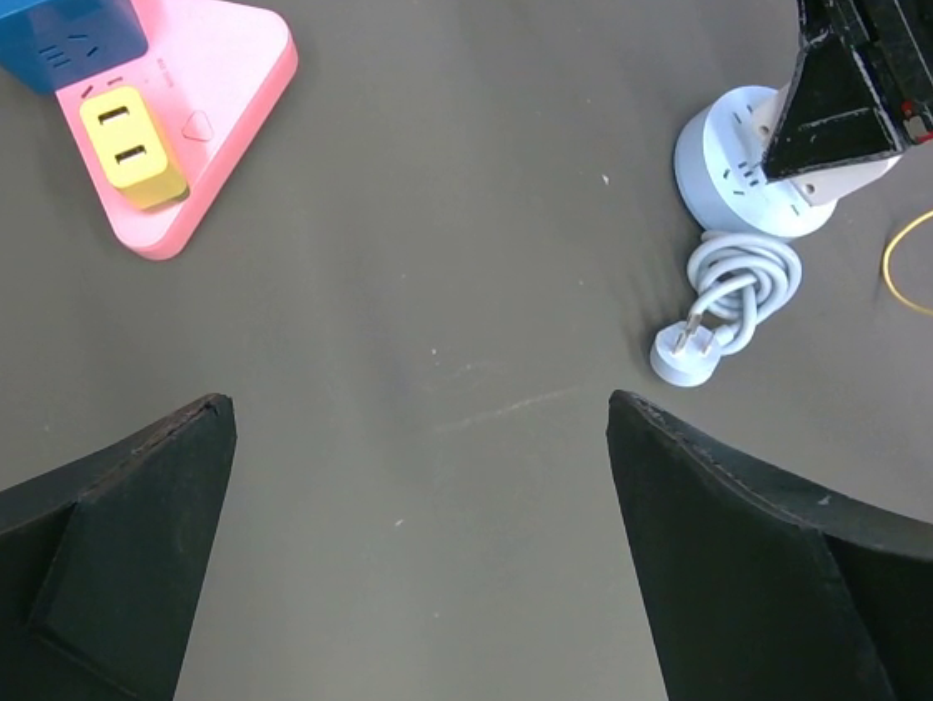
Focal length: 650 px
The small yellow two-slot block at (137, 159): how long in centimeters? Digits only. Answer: 5.1
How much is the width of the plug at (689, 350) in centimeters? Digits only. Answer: 4.0
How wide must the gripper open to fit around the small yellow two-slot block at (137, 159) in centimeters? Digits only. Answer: 2.7
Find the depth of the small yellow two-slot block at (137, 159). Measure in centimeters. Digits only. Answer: 26.6
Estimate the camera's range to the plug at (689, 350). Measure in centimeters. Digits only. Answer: 37.2
